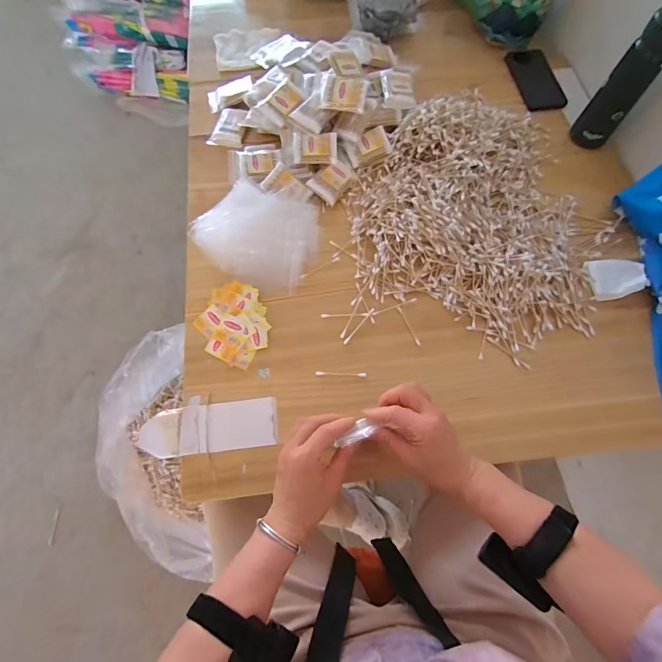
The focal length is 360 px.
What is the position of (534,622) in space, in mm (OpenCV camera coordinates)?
(220, 316, 387)

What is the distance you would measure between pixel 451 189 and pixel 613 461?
605 mm

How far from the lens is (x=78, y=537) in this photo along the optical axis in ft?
3.186

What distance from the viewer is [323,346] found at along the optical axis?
0.512 m

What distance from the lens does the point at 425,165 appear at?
1.909 ft

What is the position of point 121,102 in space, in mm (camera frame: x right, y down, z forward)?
(-803, -874, 1365)

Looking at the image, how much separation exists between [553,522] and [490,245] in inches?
14.52

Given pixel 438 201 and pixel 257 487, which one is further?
pixel 438 201

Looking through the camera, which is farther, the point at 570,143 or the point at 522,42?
the point at 522,42

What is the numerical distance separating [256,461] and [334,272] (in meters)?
0.293

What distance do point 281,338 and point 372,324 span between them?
0.134m

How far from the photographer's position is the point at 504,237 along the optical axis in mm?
541

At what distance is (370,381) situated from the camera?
0.494 meters

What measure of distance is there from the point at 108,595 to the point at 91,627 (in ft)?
0.268

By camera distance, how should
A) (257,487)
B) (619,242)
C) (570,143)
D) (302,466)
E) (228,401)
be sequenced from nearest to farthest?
(302,466) → (257,487) → (228,401) → (619,242) → (570,143)

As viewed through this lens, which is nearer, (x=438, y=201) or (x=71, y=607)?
(x=438, y=201)

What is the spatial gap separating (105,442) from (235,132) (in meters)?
0.726

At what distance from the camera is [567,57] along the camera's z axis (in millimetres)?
669

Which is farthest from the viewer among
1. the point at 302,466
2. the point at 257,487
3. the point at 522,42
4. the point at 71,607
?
the point at 71,607

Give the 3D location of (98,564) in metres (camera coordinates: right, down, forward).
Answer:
(-0.621, 0.622, 0.950)

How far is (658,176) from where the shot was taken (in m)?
0.504

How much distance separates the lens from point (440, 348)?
50.9 centimetres

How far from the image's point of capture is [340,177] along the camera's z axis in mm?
593
